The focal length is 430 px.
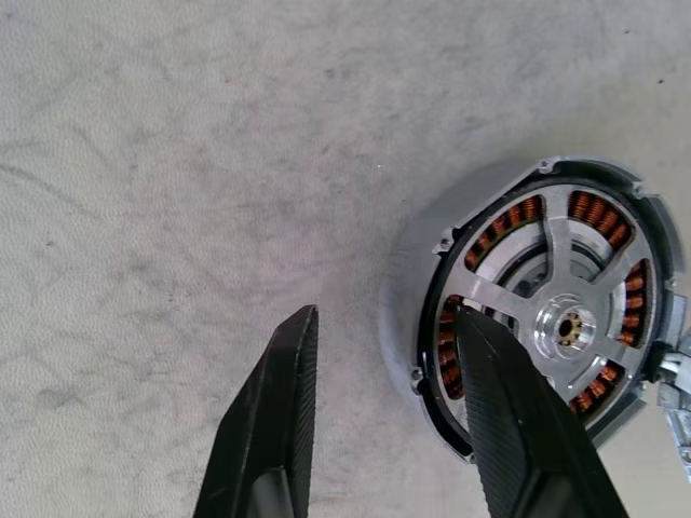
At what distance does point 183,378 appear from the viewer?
118mm

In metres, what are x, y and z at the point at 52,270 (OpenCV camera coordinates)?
(-0.072, 0.003, 0.105)

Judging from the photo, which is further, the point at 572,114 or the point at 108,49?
the point at 572,114

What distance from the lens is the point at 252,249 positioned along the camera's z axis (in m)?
0.119

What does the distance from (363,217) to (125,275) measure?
0.218 feet

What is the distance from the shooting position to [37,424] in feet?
0.353

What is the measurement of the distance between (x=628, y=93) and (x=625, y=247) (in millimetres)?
63

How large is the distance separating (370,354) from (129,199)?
0.268ft

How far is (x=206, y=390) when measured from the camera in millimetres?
120

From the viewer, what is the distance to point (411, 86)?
12.6 cm

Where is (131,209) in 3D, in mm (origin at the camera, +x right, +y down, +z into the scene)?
(-54, -13, 109)

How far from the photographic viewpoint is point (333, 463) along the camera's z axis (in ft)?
0.439

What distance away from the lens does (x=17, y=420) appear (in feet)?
0.348

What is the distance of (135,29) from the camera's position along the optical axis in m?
0.104

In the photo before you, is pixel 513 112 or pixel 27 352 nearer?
pixel 27 352

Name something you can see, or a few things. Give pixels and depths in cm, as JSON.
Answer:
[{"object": "motor housing", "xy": [595, 214], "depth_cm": 12.2}, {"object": "spoked rotor", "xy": [564, 322], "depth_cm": 11.6}]

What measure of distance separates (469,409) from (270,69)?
0.098 metres
